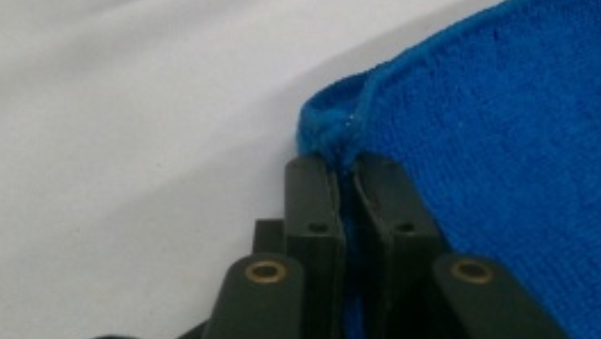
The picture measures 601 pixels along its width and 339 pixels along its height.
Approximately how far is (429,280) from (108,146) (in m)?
0.080

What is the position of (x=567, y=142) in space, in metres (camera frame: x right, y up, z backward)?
(0.065, 0.007, -0.121)

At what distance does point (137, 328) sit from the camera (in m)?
0.100

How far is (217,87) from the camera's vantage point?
128 millimetres

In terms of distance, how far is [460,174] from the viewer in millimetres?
110

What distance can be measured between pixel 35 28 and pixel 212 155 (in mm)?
56

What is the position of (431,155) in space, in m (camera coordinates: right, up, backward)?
(0.029, 0.003, -0.111)

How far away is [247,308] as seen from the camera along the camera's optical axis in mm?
62

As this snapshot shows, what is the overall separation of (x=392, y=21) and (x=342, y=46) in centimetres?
2.1

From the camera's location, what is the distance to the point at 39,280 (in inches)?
3.92

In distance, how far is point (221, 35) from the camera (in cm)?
13.4

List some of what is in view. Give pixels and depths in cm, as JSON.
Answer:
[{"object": "blue cloth", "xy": [556, 176], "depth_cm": 11.5}]

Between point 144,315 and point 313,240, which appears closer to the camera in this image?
point 313,240

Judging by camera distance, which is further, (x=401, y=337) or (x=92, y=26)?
(x=92, y=26)

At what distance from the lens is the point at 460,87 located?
121 millimetres

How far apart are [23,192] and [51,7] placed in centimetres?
5.1

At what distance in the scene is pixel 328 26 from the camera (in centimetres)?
14.5
